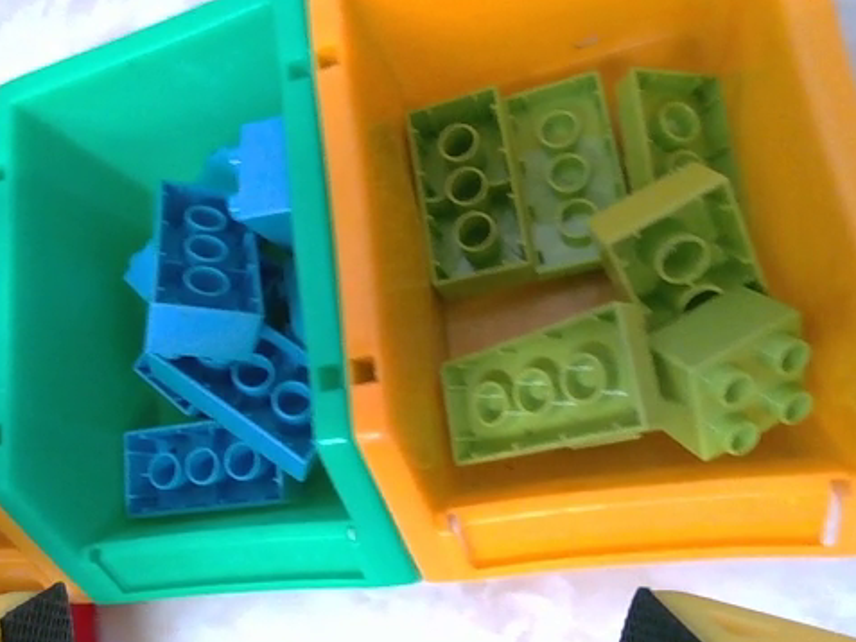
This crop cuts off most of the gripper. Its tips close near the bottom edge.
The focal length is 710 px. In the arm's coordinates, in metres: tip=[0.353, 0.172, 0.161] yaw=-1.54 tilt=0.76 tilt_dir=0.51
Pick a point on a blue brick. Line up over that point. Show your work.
Blue brick: pixel (257, 397)
Where the gripper would land: (506, 563)
Error right in the image ≈ -0.076 m
Error up in the image ≈ 0.051 m
Image right, in the arm's axes = (cos(yaw), sin(yaw)) = (cos(-1.54), sin(-1.54)) = (0.031, -1.000)
Image up, in the arm's axes = (-sin(yaw), cos(yaw)) = (1.000, 0.031)
Move = error right × image right + error up × image up = -0.076 × (0.031, -1.000) + 0.051 × (1.000, 0.031) = (0.049, 0.078) m
Goal = tip + move = (0.353, 0.172) + (0.049, 0.078) = (0.402, 0.250) m
Distance to move = √(0.049² + 0.078²) = 0.092 m
Lined up before moving (within 0.02 m)? 0.092 ≥ 0.02, so no
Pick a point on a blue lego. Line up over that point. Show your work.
Blue lego: pixel (205, 312)
Where the gripper would land: (506, 563)
Error right in the image ≈ -0.073 m
Error up in the image ≈ 0.070 m
Image right, in the arm's axes = (cos(yaw), sin(yaw)) = (cos(-1.54), sin(-1.54)) = (0.031, -1.000)
Image up, in the arm's axes = (-sin(yaw), cos(yaw)) = (1.000, 0.031)
Move = error right × image right + error up × image up = -0.073 × (0.031, -1.000) + 0.070 × (1.000, 0.031) = (0.068, 0.075) m
Goal = tip + move = (0.353, 0.172) + (0.068, 0.075) = (0.421, 0.247) m
Distance to move = √(0.068² + 0.075²) = 0.101 m
Lined up before moving (within 0.02 m)? 0.101 ≥ 0.02, so no
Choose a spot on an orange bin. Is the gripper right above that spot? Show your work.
Orange bin: pixel (433, 13)
Where the gripper would land: (506, 563)
Error right in the image ≈ -0.010 m
Error up in the image ≈ 0.164 m
Image right, in the arm's axes = (cos(yaw), sin(yaw)) = (cos(-1.54), sin(-1.54)) = (0.031, -1.000)
Image up, in the arm's axes = (-sin(yaw), cos(yaw)) = (1.000, 0.031)
Move = error right × image right + error up × image up = -0.010 × (0.031, -1.000) + 0.164 × (1.000, 0.031) = (0.164, 0.015) m
Goal = tip + move = (0.353, 0.172) + (0.164, 0.015) = (0.517, 0.187) m
Distance to move = √(0.164² + 0.015²) = 0.165 m
Lined up (within 0.02 m)? 0.165 ≥ 0.02, so no
